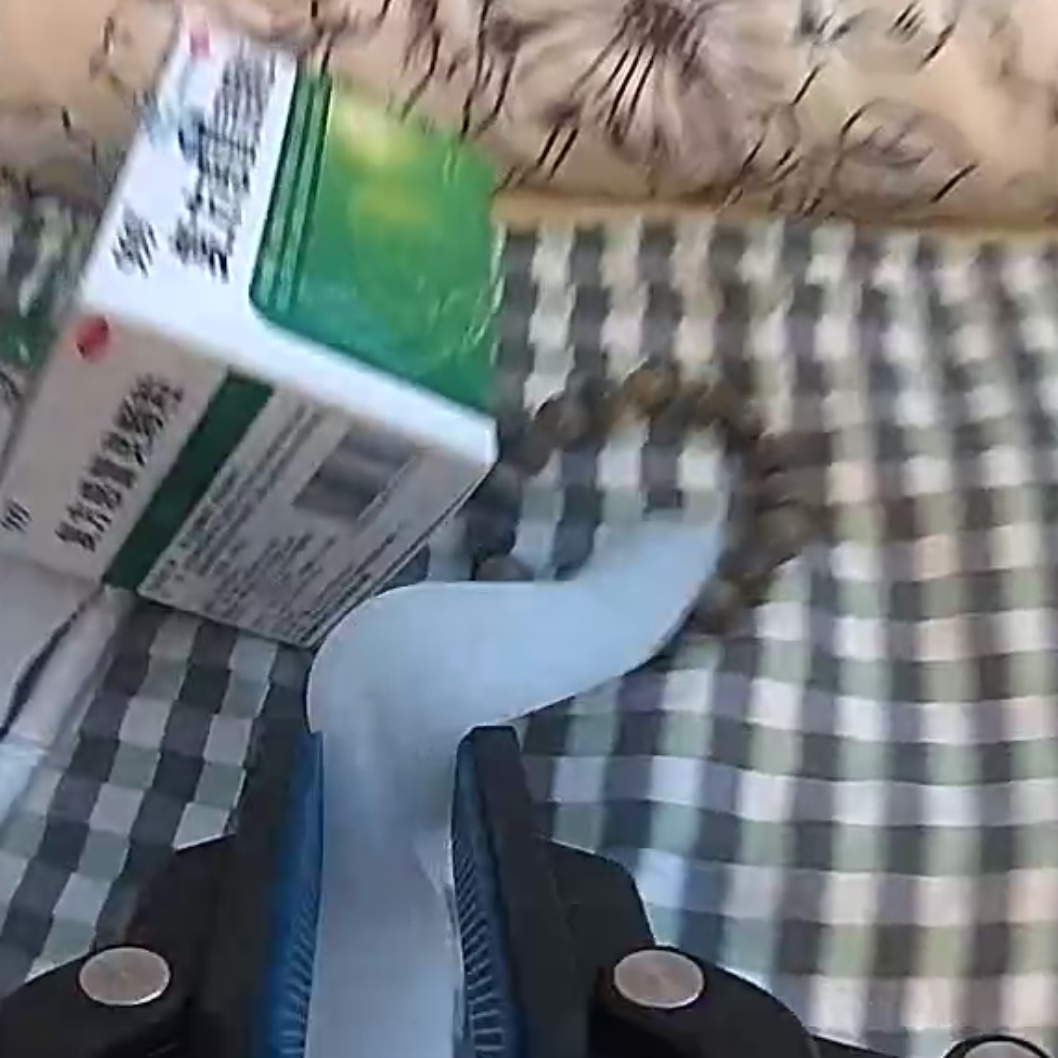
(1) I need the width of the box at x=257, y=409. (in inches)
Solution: 3.0
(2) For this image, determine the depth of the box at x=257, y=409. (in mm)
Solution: 188
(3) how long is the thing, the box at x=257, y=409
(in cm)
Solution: 11.4
